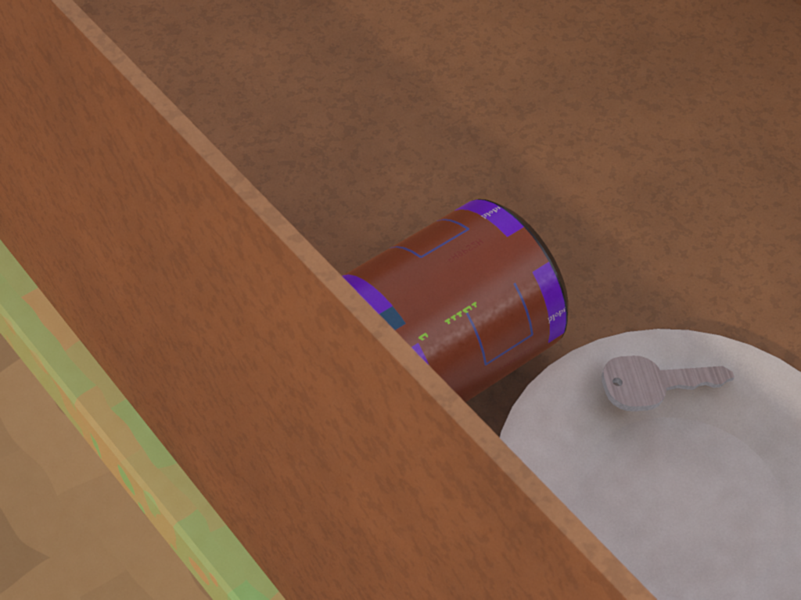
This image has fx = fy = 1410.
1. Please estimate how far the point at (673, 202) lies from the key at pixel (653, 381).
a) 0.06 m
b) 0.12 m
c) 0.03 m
b)
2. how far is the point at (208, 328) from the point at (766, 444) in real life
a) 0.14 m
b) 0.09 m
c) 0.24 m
c)
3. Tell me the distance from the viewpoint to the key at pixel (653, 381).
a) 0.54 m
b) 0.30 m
a)
